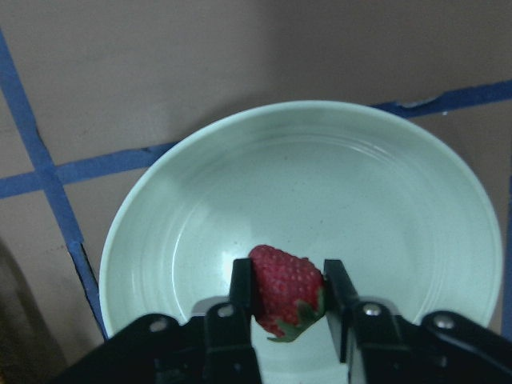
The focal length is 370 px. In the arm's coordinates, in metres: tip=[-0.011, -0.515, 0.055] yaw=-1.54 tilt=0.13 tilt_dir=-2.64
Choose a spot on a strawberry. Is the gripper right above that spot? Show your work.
Strawberry: at (289, 280)
Where the gripper would land: (289, 281)
Error right in the image: about -0.002 m
Error up in the image: about 0.010 m
Image right, in the arm's axes = (cos(yaw), sin(yaw)) = (cos(-1.54), sin(-1.54)) = (0.031, -1.000)
Image up, in the arm's axes = (-sin(yaw), cos(yaw)) = (1.000, 0.031)
Move = error right * image right + error up * image up = -0.002 * (0.031, -1.000) + 0.010 * (1.000, 0.031) = (0.010, 0.002) m
Target = tip + move = (-0.011, -0.515) + (0.010, 0.002) = (-0.001, -0.513) m
Distance to move = sqrt(0.010^2 + 0.002^2) = 0.010 m
Lined up (within 0.02 m)? 0.010 < 0.02, so yes
